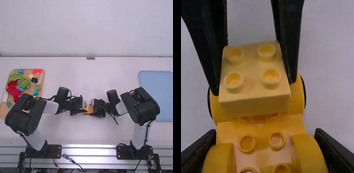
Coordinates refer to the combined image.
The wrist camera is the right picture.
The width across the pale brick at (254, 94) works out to 3 centimeters.
